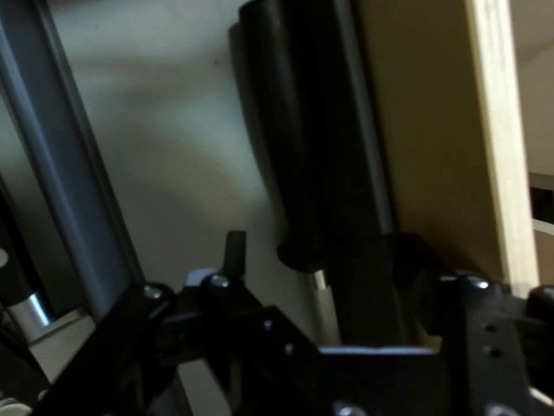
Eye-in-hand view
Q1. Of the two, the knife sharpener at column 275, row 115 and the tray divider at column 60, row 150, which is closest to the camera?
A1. tray divider

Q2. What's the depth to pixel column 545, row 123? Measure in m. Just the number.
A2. 0.709

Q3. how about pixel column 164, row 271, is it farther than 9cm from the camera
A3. yep

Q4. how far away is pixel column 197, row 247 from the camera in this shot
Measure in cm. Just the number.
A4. 19.5

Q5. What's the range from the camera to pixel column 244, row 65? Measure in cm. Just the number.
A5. 18.3

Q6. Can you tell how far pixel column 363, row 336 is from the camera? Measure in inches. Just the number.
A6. 8.3

